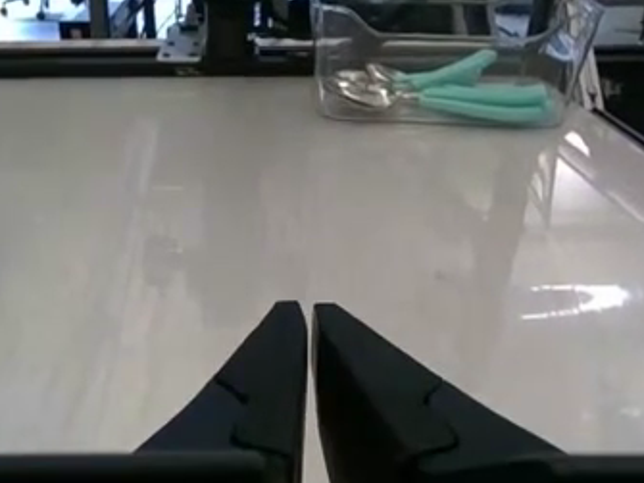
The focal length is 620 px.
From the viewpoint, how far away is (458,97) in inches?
23.94

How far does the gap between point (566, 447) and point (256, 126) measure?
1.287 ft

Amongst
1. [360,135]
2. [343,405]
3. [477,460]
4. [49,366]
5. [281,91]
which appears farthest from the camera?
[281,91]

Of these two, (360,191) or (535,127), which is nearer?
(360,191)

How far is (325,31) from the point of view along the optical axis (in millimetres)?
561

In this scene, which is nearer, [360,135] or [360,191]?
[360,191]

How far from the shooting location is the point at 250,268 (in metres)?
0.381

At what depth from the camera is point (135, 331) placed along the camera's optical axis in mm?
326

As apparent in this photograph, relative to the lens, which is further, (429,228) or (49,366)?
(429,228)

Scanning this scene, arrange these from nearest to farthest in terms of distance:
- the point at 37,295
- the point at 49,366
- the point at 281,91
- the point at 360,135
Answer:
1. the point at 49,366
2. the point at 37,295
3. the point at 360,135
4. the point at 281,91

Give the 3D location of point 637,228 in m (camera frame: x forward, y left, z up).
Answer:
(0.447, -0.212, 0.010)

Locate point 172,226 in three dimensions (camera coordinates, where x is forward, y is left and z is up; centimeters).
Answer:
(41.8, 10.3, 1.1)

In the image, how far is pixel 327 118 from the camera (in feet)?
1.969

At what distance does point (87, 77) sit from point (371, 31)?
1.073ft

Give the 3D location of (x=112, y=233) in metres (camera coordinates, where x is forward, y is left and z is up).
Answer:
(0.407, 0.141, 0.005)

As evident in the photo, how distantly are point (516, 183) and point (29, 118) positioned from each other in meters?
0.442

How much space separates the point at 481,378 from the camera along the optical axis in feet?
1.034

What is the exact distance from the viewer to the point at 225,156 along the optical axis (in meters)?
0.517

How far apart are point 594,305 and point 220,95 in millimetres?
423

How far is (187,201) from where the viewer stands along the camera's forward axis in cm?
44.8

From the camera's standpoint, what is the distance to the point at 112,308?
1.115 feet

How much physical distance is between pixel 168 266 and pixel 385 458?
32.6cm

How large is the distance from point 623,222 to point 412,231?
0.492 ft
